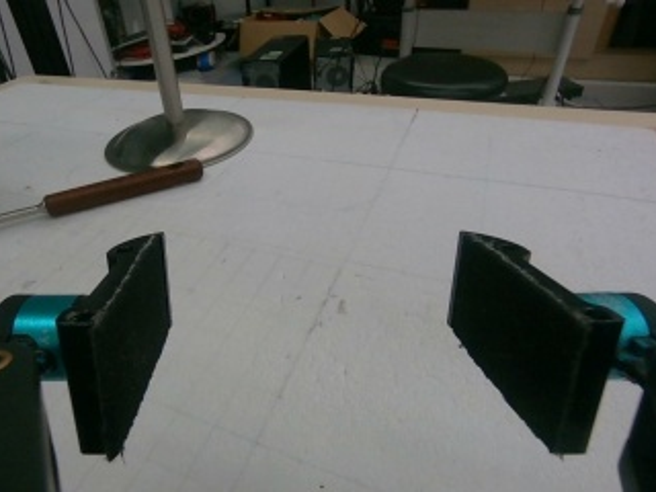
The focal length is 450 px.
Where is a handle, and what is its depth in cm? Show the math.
Pixel: (121, 189)
Opposite edges: (45, 207), (202, 168)
Size in the image = sqrt((202 - 45)**2 + (207 - 168)**2) = 162 px
Actual size ~ 12.6 cm
Depth = focal length * actual size / size in the image = 450 * 12.6 / 162 = 35.0 cm
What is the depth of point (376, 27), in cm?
279.9
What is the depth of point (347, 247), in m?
0.287
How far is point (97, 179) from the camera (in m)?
0.398
